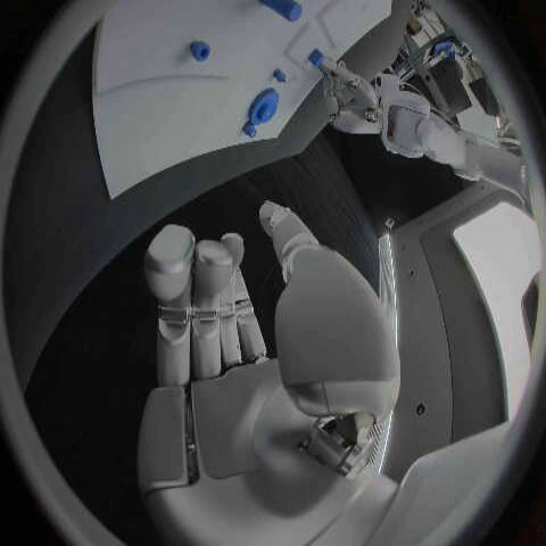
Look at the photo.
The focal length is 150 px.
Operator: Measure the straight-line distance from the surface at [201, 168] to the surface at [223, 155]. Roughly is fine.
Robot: About 6 cm.
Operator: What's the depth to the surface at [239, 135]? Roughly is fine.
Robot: About 24 cm.
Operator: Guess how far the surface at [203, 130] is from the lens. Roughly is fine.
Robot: About 17 cm.
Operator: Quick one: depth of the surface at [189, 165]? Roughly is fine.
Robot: About 23 cm.
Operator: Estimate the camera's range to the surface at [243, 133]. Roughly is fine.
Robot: About 25 cm.
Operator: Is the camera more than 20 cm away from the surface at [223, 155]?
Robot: Yes.
